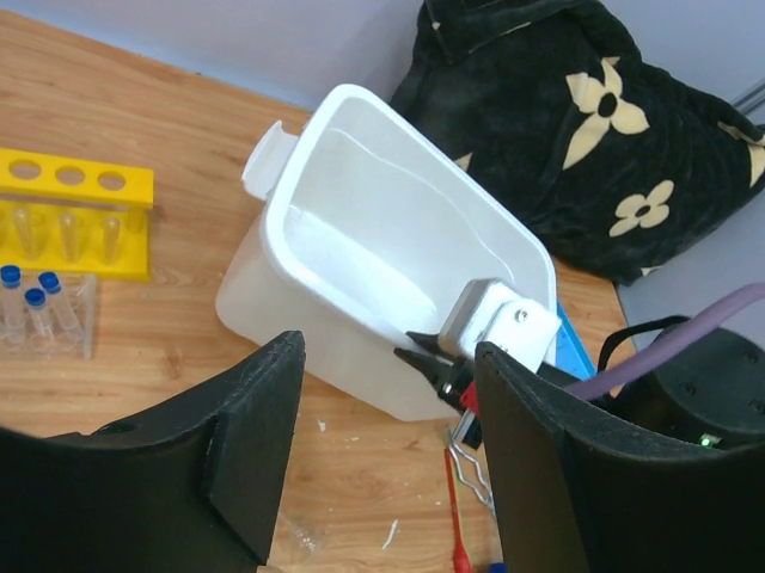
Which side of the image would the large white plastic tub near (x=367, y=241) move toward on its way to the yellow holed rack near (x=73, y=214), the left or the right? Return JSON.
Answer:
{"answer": "left"}
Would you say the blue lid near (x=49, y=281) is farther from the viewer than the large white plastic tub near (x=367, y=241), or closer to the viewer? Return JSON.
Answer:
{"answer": "closer"}
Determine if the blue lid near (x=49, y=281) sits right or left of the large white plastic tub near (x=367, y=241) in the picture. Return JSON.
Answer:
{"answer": "left"}
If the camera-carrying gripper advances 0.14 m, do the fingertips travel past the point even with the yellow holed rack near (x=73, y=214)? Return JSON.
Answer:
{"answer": false}
